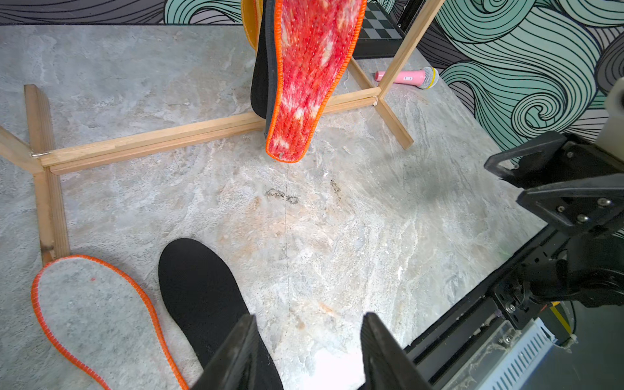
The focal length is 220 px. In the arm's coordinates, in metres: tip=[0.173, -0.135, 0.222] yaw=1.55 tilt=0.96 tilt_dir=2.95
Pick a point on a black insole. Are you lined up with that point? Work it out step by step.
Black insole: pixel (199, 287)
Where the gripper would land if lowered straight down: (267, 319)
Error right in the picture ≈ -0.089 m
Error up in the picture ≈ 0.034 m
Picture right, in the arm's axes = (cos(yaw), sin(yaw)) = (cos(1.55), sin(1.55)) = (0.021, 1.000)
Picture up, in the arm's axes = (-sin(yaw), cos(yaw)) = (-1.000, 0.021)
Move = error right × picture right + error up × picture up = -0.089 × (0.021, 1.000) + 0.034 × (-1.000, 0.021) = (-0.036, -0.088) m
Goal = tip + move = (0.173, -0.135) + (-0.036, -0.088) = (0.137, -0.223) m
Distance to move = √((-0.036)² + (-0.088)²) = 0.095 m
Lined up (within 0.02 m)? 0.095 ≥ 0.02, so no
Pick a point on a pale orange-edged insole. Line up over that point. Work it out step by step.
Pale orange-edged insole: pixel (90, 313)
Where the gripper would land if lowered straight down: (267, 319)
Error right in the picture ≈ -0.197 m
Error up in the picture ≈ 0.005 m
Picture right, in the arm's axes = (cos(yaw), sin(yaw)) = (cos(1.55), sin(1.55)) = (0.021, 1.000)
Picture up, in the arm's axes = (-sin(yaw), cos(yaw)) = (-1.000, 0.021)
Move = error right × picture right + error up × picture up = -0.197 × (0.021, 1.000) + 0.005 × (-1.000, 0.021) = (-0.009, -0.197) m
Goal = tip + move = (0.173, -0.135) + (-0.009, -0.197) = (0.164, -0.332) m
Distance to move = √((-0.009)² + (-0.197)²) = 0.197 m
Lined up to begin with (within 0.02 m)? 0.197 ≥ 0.02, so no
